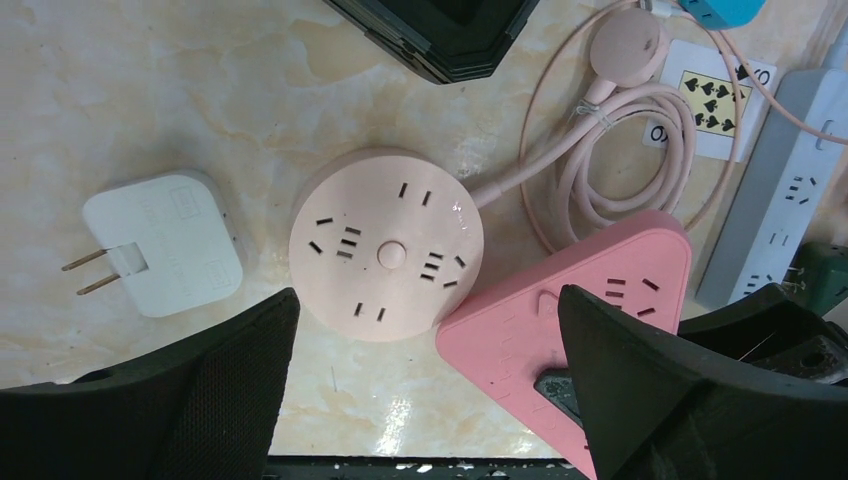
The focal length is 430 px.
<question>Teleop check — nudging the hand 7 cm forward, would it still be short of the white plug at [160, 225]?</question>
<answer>No.</answer>
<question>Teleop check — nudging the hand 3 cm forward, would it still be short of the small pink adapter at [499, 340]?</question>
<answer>No.</answer>
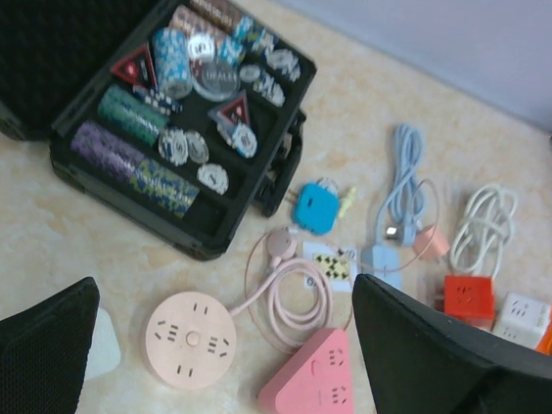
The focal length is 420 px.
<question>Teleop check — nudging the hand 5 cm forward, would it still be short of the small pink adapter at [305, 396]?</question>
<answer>Yes.</answer>
